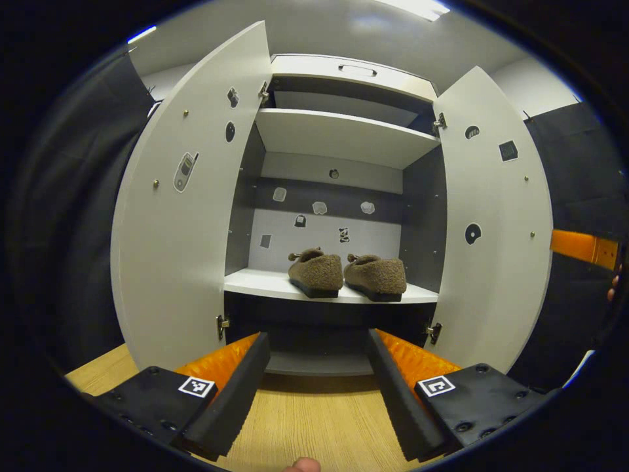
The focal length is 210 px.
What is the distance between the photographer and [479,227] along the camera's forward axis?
31.6cm

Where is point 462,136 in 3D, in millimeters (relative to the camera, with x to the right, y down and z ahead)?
(345, -267, 348)

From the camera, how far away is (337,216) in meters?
0.685

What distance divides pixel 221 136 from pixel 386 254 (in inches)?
25.14

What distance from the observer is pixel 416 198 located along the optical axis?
1.963 feet

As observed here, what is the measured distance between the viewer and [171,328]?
184mm

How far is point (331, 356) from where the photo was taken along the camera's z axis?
1.595 ft

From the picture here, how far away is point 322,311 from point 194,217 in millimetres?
573

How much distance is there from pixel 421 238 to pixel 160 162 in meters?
0.625

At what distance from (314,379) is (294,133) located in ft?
2.675

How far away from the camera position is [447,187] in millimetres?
433

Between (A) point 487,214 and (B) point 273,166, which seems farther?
(B) point 273,166

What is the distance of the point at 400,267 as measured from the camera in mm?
360

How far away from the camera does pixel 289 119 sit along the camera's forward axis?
46.3 centimetres

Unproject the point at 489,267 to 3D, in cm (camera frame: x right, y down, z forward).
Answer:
(31.4, 6.4, 27.6)

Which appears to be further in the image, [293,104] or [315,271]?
[293,104]

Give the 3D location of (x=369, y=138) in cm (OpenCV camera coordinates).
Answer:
(15.5, -31.3, 52.0)

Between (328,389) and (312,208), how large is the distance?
25.01 inches

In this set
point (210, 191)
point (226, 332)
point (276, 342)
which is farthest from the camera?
point (276, 342)

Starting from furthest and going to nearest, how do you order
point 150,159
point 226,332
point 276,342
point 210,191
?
point 276,342, point 226,332, point 210,191, point 150,159

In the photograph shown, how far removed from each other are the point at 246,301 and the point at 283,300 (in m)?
0.127

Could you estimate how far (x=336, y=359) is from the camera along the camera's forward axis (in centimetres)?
47.4

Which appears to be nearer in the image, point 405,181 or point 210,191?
point 210,191
